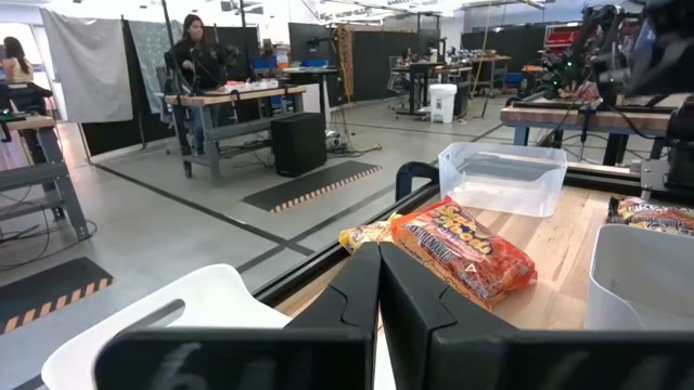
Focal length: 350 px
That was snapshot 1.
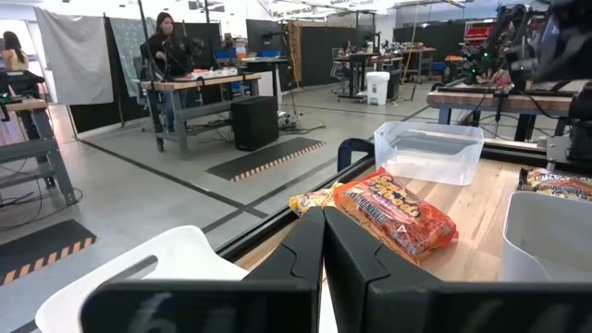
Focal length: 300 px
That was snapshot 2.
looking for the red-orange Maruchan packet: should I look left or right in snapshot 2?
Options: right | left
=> right
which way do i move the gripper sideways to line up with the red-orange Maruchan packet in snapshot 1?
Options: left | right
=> right
